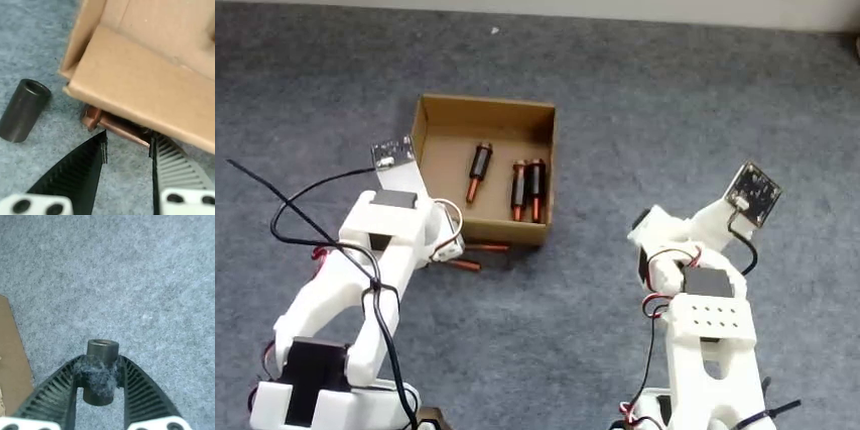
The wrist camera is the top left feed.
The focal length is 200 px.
1. What's the end-to-end length of the loose sleeve seen at (x=22, y=111)?
1: 19 millimetres 2: 37 millimetres
2
2. Tell me which of the cardboard box seen at (x=161, y=94) and the loose sleeve seen at (x=22, y=111) sits nearer to the lens.
1: the loose sleeve 2: the cardboard box
2
3. So how far away from us is the bench seen at (x=14, y=40) in this picture?
1: 221 millimetres 2: 111 millimetres
2
